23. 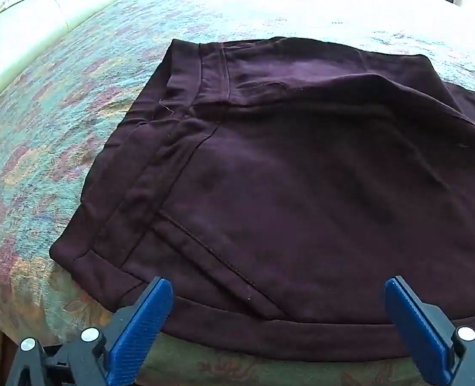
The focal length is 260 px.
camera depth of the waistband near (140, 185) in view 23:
23 cm
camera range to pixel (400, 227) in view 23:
18 cm
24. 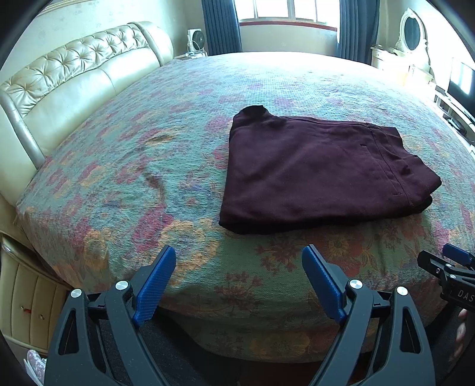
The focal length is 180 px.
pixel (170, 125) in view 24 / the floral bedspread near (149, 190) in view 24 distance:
20 cm
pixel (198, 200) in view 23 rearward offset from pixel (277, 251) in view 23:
3 cm
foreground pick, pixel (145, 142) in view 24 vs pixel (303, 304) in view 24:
pixel (303, 304) in view 24
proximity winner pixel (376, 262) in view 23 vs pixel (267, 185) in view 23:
pixel (376, 262) in view 23
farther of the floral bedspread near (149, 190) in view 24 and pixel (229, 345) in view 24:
the floral bedspread near (149, 190) in view 24
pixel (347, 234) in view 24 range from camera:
17 cm
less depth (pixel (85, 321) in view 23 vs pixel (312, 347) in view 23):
pixel (312, 347) in view 23
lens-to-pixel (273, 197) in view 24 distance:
19 cm
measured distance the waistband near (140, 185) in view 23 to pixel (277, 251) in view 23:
14 cm
